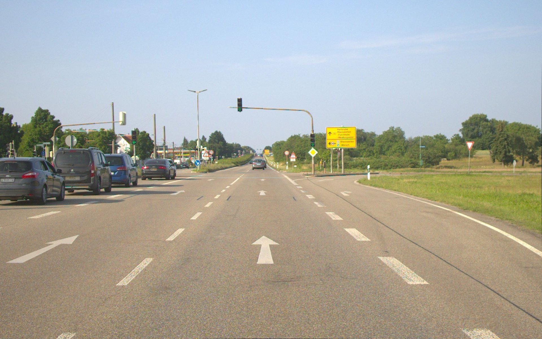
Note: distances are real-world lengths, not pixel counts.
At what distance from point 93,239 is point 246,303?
782 cm

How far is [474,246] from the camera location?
16139 millimetres

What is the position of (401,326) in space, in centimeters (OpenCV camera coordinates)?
(118, 142, 865)

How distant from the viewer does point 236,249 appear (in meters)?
15.3

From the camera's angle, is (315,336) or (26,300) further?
(26,300)

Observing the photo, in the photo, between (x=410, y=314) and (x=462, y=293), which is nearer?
(x=410, y=314)

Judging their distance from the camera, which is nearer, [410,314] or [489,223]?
[410,314]

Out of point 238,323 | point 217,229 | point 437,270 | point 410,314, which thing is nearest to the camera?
point 238,323

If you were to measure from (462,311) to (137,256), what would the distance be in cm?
609

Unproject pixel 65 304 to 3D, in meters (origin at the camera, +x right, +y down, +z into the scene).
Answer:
(-2.06, 1.38, 9.76)

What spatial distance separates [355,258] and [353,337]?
20.5ft

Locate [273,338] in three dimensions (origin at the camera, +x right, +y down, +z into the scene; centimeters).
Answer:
(3, 142, 799)

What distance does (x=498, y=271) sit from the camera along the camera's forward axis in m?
12.7

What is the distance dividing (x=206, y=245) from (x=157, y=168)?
47.5 metres

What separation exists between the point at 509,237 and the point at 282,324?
10.3 m

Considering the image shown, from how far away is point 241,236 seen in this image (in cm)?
1790

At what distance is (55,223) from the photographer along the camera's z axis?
21004mm

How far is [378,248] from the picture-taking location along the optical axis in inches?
621

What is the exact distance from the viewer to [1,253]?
572 inches

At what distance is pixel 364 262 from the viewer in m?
13.7

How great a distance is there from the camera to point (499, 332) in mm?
8408

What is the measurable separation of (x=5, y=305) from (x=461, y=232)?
11351mm

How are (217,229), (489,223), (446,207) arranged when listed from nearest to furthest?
(217,229), (489,223), (446,207)
